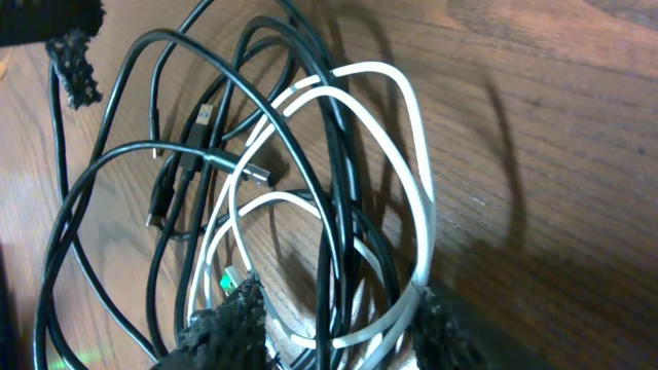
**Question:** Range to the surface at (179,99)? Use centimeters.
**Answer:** 23.2 centimetres

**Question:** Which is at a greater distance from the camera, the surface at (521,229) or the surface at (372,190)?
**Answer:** The surface at (372,190)

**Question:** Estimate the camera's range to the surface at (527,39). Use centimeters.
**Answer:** 11.1 centimetres

